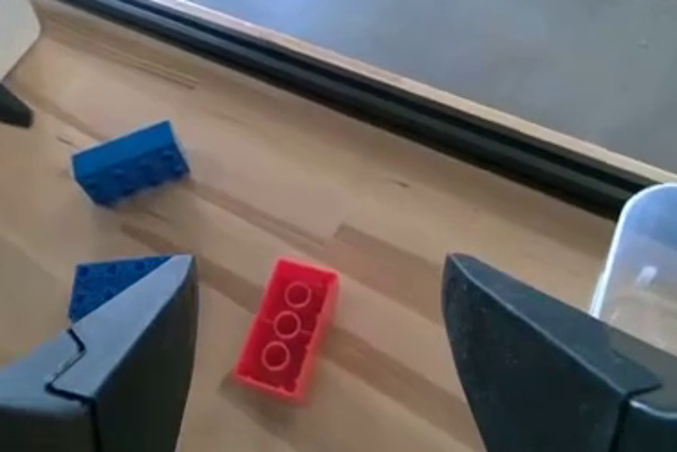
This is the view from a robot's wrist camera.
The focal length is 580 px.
Is the blue block at (129, 165) right of the gripper or left of it?
left

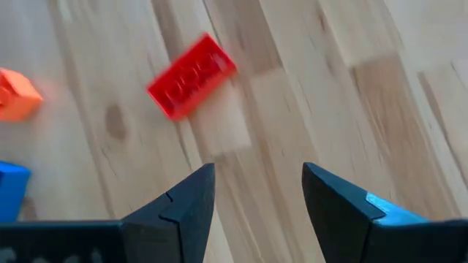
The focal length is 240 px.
Is the orange block at (20, 97) right of the gripper or left of it?
left

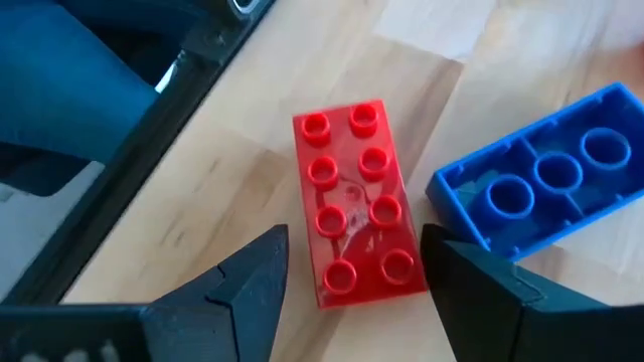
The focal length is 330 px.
Is the blue block at (557, 174) right of the gripper or left of it?
right

